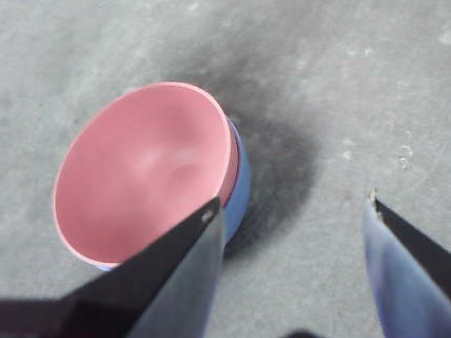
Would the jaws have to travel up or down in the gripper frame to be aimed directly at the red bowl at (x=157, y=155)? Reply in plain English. To aim directly at the red bowl at (x=157, y=155), the end effector must shift, in its own frame, down.
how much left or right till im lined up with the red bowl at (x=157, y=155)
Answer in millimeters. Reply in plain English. The TCP must translate sideways to align with the red bowl at (x=157, y=155), by 124 mm left.
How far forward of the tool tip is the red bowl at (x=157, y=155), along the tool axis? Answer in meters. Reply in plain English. Along the gripper's pointing direction, the red bowl at (x=157, y=155) lies ahead of the fingertips by 0.279 m.
